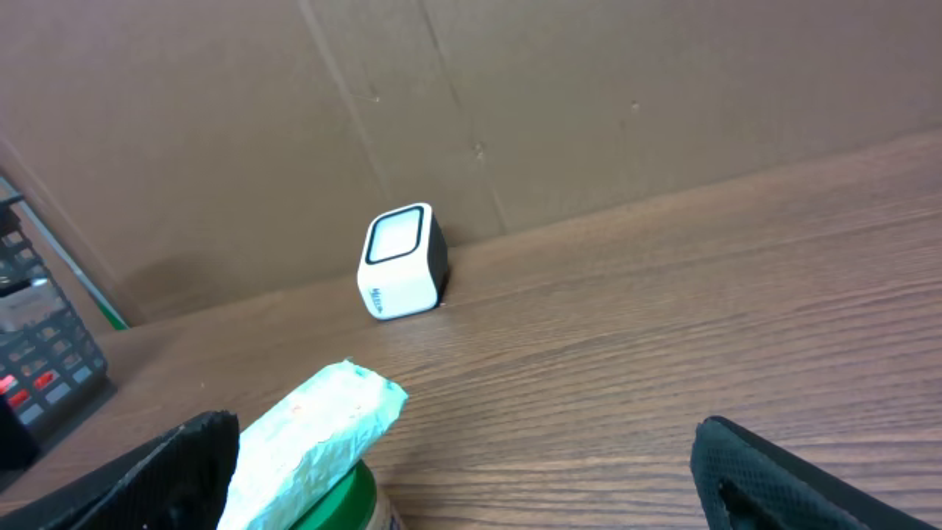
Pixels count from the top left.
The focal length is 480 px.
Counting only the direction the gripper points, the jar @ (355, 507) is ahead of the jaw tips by 9.0 centimeters.
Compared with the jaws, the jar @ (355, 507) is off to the left.
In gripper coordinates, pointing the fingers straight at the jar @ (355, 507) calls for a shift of 5.5 centimeters left and 13.4 centimeters down.
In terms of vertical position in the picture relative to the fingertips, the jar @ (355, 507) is further down.
